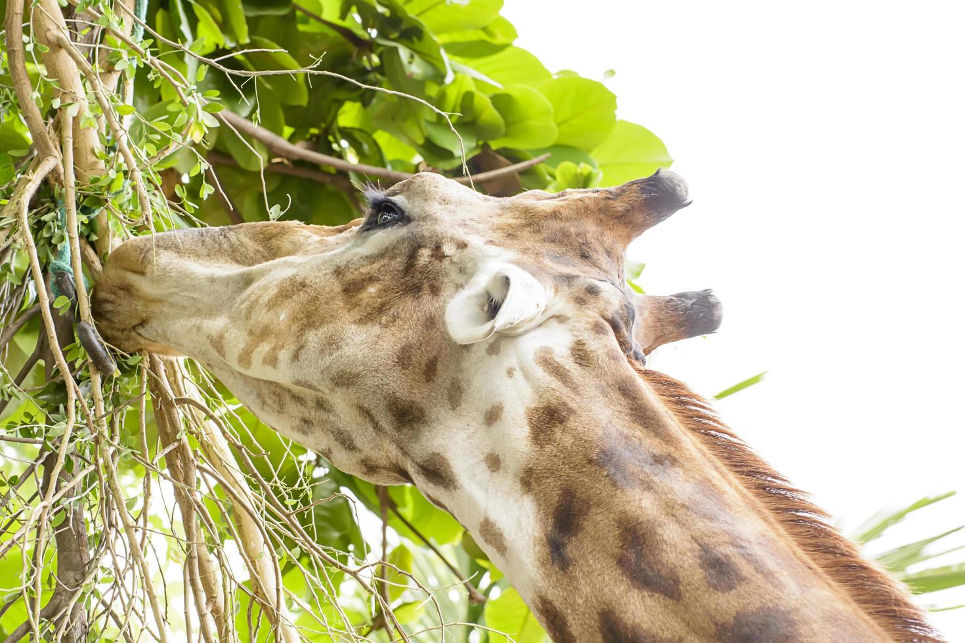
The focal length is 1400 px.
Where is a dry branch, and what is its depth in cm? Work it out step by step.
Location: (348, 166)
Edges: (215, 114), (548, 157)
Size in pixels = sqrt((548 - 215)**2 + (157 - 114)**2) = 336 px
Actual size ~ 45.0 cm
Depth = focal length * actual size / size in pixels = 1400 * 45.0 / 336 = 187.5 cm
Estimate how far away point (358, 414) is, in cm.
135.2
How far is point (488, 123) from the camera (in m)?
2.037
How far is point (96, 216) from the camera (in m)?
1.498
